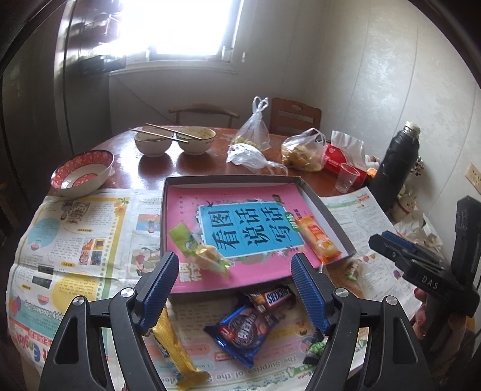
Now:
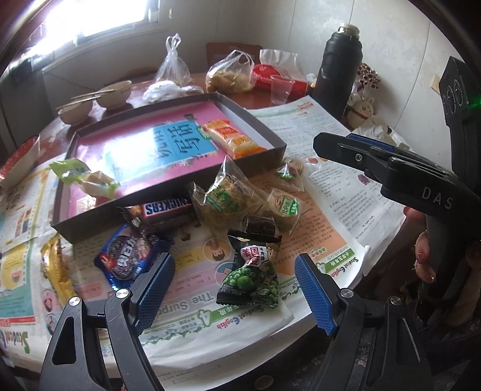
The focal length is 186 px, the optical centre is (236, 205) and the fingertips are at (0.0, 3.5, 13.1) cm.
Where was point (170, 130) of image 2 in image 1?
[263, 212]
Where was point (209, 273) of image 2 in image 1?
[296, 343]
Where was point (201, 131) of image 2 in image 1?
[289, 220]
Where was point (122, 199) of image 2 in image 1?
[246, 286]
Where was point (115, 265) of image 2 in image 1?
[236, 337]
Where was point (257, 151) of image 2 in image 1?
[337, 256]
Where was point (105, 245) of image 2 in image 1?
[225, 319]
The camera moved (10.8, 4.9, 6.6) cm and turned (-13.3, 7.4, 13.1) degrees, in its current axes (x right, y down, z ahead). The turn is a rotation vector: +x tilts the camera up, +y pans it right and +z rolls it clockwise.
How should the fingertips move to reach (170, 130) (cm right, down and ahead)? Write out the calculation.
Same point in image 1: (263, 212)
Lens distortion: too large to triangulate
Depth ≈ 27.9 cm
Right of the camera ≈ -11.1 cm
Down from the camera ≈ -12.5 cm
From the fingertips = (right, down, depth) − fingertips = (-11.1, -12.5, 27.9) − (0.0, 3.5, 13.1) = (-11.1, -16.0, 14.8) cm
Between the fingers? no
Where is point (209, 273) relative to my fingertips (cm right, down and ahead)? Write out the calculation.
Same point in image 1: (296, 343)
Lens distortion: too large to triangulate
Depth ≈ 16.0 cm
Right of the camera ≈ -2.5 cm
Down from the camera ≈ 6.1 cm
From the fingertips = (right, down, depth) − fingertips = (-2.5, 6.1, 16.0) − (0.0, 3.5, 13.1) = (-2.5, 2.6, 2.9) cm
Between the fingers? no
